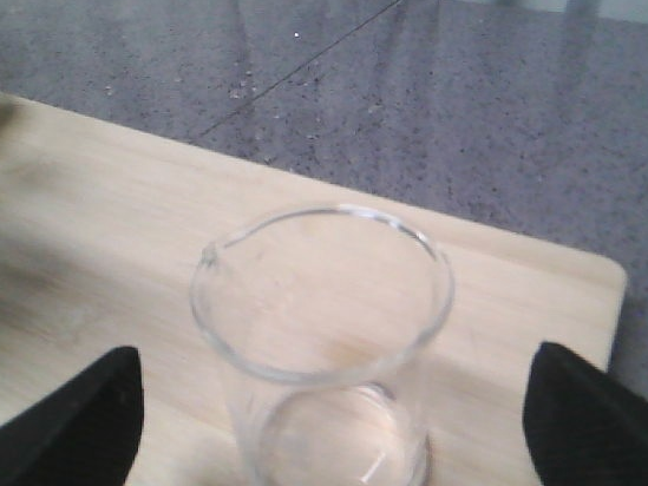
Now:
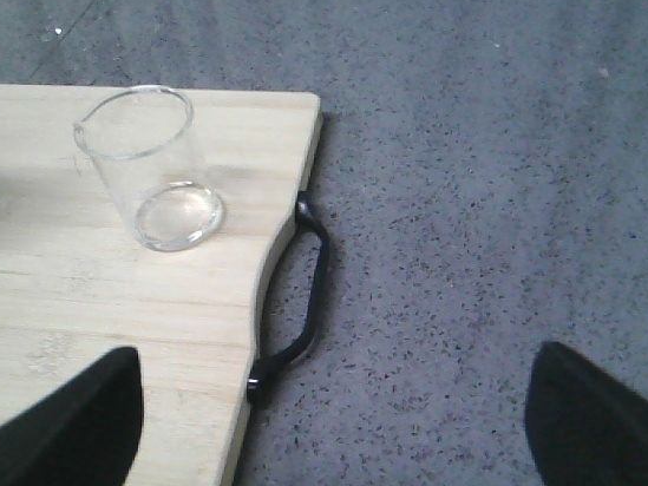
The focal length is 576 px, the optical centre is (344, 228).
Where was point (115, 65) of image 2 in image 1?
[307, 144]
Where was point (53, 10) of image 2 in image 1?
[256, 65]
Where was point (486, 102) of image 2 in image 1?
out of view
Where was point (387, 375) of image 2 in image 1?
out of view
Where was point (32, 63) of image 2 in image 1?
[210, 119]
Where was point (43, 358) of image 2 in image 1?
out of view
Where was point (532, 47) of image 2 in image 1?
out of view
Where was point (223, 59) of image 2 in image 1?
[453, 167]
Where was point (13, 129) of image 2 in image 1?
[147, 200]
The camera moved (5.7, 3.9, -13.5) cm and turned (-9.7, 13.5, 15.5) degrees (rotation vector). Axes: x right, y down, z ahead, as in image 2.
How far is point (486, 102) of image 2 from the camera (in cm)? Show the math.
In image 1: out of view, so can't triangulate
Estimated depth ≈ 36.0 cm
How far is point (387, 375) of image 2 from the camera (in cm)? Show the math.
In image 1: out of view, so can't triangulate
Estimated depth ≈ 23.7 cm
